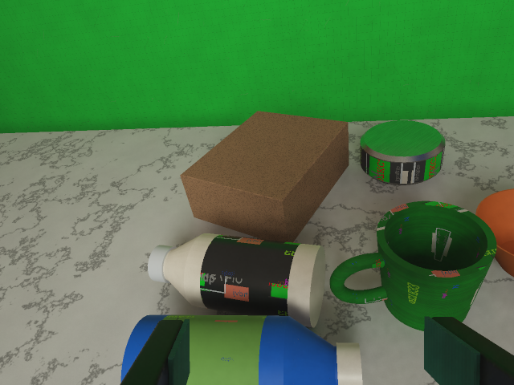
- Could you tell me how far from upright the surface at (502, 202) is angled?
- 25°.
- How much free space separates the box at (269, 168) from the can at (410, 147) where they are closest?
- 0.012 meters.
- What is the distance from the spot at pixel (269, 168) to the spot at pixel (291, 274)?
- 0.130 meters.
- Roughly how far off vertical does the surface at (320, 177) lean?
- 0°.
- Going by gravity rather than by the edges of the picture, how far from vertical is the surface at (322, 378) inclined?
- 38°.
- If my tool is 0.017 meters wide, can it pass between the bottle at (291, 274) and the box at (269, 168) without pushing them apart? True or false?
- True.
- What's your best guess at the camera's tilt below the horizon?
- 36°.
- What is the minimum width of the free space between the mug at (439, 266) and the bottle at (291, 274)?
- 0.009 meters.
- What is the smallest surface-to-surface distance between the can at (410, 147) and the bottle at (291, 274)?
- 0.142 meters.
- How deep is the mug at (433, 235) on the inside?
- 0.062 meters.
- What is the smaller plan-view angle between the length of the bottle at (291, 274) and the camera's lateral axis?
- 18°.
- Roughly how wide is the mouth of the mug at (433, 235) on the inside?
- 0.062 meters.
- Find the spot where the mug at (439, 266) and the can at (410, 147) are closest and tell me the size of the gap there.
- 0.105 meters.
